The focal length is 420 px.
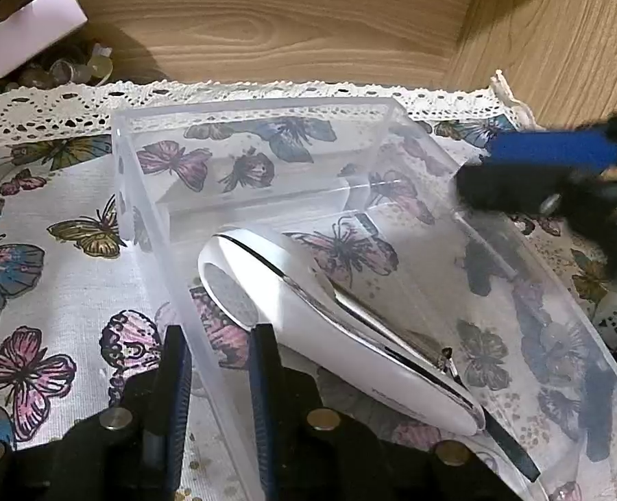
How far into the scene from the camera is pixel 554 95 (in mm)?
373

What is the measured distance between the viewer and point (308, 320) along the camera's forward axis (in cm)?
16.8

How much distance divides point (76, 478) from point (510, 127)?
49.0cm

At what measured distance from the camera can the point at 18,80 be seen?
21.1 centimetres

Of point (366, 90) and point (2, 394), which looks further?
point (366, 90)

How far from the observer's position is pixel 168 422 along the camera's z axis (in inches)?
3.03

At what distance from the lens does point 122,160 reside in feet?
0.50

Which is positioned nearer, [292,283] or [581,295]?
[292,283]

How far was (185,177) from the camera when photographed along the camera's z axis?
20.7 centimetres

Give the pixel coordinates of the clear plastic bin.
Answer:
(587,359)

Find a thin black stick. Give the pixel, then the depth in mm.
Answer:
[509, 451], 185 mm

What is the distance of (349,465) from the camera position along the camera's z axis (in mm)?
69

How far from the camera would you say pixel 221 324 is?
192 mm

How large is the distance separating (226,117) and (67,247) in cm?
10.7

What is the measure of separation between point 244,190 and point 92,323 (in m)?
0.11

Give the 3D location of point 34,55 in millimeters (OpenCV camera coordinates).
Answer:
(-172, -129, 209)

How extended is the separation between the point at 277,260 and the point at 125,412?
0.11m

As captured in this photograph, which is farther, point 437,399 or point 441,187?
point 441,187

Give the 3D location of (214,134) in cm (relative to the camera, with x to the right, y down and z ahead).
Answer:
(-4.4, -5.6, 19.3)
